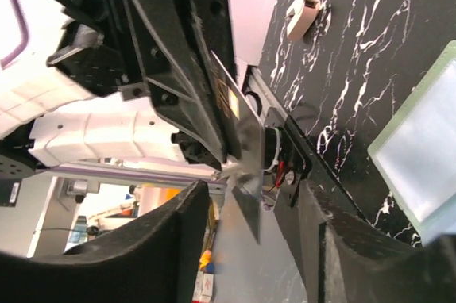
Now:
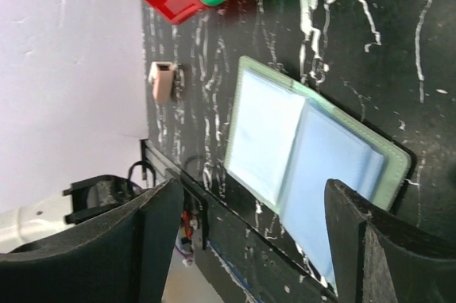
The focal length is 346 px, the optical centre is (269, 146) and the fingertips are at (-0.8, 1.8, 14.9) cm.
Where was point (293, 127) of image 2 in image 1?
out of view
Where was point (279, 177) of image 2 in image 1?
[442, 195]
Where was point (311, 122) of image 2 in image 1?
out of view
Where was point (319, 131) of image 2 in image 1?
out of view
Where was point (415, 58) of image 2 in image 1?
out of view
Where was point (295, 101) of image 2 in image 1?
out of view
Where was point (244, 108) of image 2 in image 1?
[430, 104]
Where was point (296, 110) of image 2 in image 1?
out of view
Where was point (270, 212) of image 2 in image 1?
[404, 221]
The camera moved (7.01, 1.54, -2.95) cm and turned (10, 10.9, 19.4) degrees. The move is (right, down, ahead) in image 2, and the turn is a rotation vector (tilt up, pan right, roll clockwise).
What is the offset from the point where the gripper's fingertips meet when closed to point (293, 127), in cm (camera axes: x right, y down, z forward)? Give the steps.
Match in image 1: out of view, so can't triangulate
Estimated depth ~ 23.5 cm
Right of the camera = (x - centre x) * depth / focal length = (293 - 269) * 23.5 / 346 = 1.6 cm
Down from the camera = (y - centre y) * depth / focal length = (127 - 146) * 23.5 / 346 = -1.3 cm
From the fingertips = (right, down, depth) - fingertips = (1.6, -1.3, 23.5) - (-0.8, 1.8, 14.9) = (2.4, -3.1, 8.6) cm
Between the fingers? no
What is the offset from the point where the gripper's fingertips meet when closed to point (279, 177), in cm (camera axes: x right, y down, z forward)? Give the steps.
Match in image 1: (442, 195)
Lens distortion: small
Corrected for the turn = (442, 195) rotated by (-10, -10.9, -19.4) degrees = (386, 204)
Disparity in x = 386 - 279 = 107 px
Pixels from centre = 386 - 269 = 117 px
Depth = (focal length * move right - pixels from centre * move ahead) / disparity = (346 * 7.01 - 117 * (-2.95)) / 107 = (2425.46 - (-345.15)) / 107 = 2770.61 / 107 = 25.9 cm
Right of the camera = (x - centre x) * depth / focal length = (279 - 269) * 25.9 / 346 = 0.7 cm
Down from the camera = (y - centre y) * depth / focal length = (177 - 146) * 25.9 / 346 = 2.3 cm
From the fingertips = (right, down, depth) - fingertips = (0.7, 2.3, 25.9) - (-0.8, 1.8, 14.9) = (1.5, 0.5, 11.0) cm
Between the fingers? no
